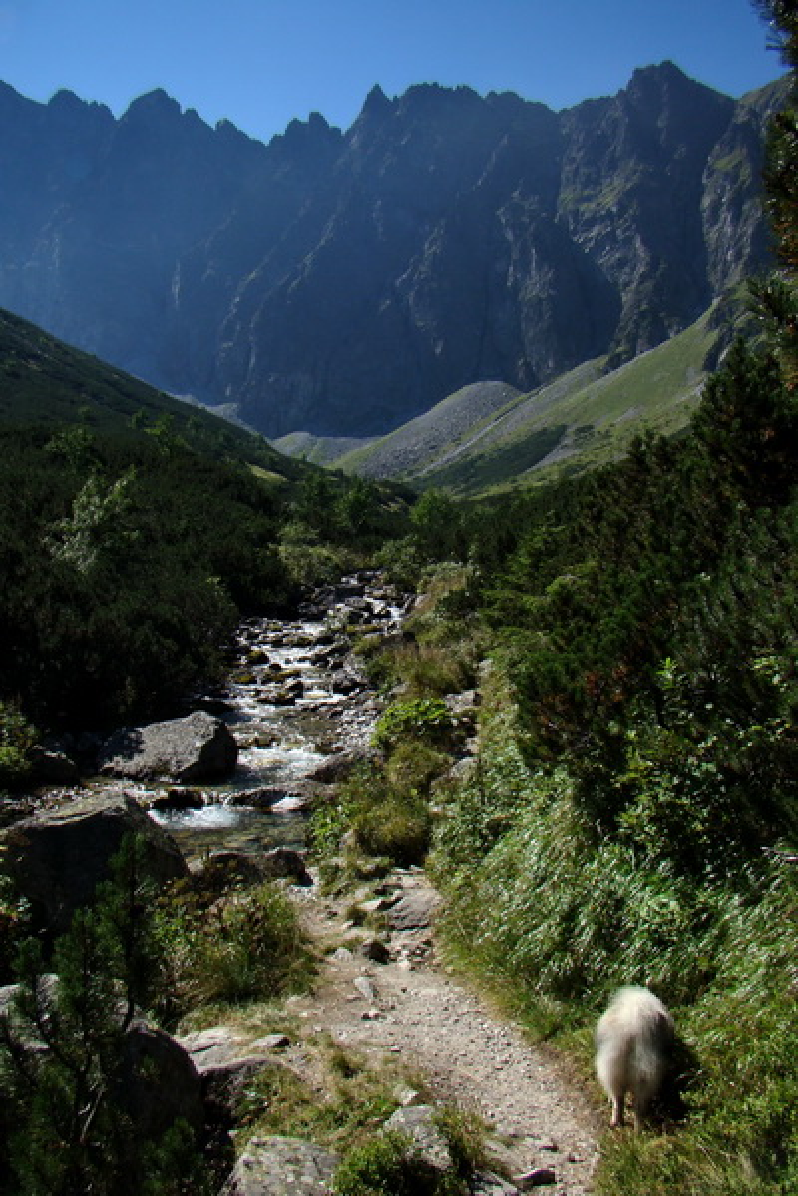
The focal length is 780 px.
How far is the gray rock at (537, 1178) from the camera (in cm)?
400.6
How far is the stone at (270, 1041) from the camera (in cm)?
510.0
